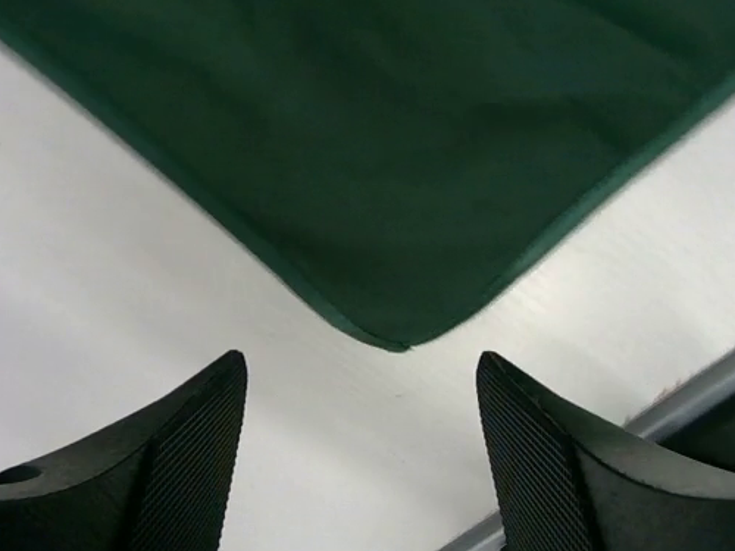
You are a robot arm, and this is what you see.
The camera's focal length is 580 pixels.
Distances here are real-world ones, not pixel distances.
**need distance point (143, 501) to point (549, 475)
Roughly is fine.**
Approximately 6 cm.

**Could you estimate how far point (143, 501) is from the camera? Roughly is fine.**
Somewhere near 8 cm.

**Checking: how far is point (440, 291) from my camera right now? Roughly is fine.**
About 24 cm.

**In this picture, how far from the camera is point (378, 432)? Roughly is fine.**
28 cm, roughly.

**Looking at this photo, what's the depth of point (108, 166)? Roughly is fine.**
Somewhere near 22 cm.

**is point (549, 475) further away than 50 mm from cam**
yes

